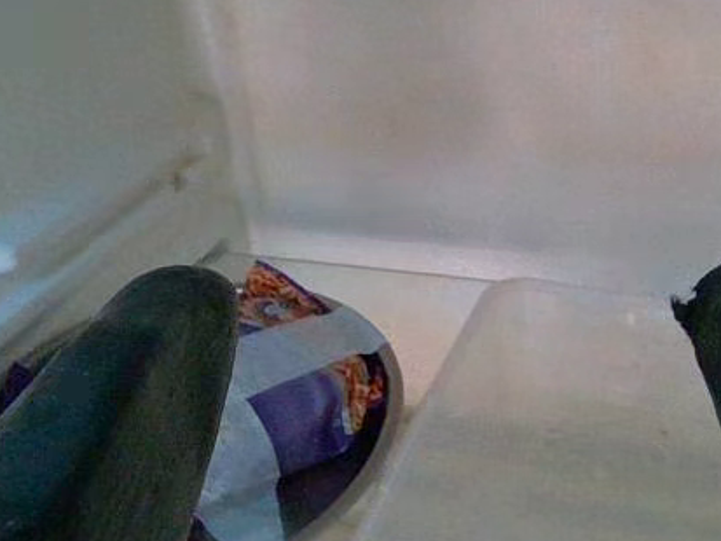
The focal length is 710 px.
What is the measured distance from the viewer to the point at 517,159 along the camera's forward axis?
0.342 m

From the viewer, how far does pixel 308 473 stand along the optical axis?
23.6 cm

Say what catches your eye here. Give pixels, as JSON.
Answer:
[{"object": "clear rectangular plastic container", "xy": [564, 493]}]

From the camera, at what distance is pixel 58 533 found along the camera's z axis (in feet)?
0.197

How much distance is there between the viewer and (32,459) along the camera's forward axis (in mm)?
63

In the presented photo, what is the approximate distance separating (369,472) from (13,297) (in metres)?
0.164

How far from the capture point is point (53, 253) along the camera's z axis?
31.2cm

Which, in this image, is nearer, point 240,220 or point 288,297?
point 288,297

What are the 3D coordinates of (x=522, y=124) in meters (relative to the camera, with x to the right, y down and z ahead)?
(0.078, -0.070, 0.332)

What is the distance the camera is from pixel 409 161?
367 millimetres

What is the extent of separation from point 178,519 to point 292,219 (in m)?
0.345

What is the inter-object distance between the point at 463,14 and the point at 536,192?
0.094m

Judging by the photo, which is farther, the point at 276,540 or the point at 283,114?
the point at 283,114

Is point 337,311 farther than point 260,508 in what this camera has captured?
Yes

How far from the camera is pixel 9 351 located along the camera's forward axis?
0.281 meters

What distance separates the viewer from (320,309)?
0.289 meters

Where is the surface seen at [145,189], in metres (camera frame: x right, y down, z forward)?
(-0.107, -0.041, 0.363)

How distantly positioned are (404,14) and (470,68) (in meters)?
0.040
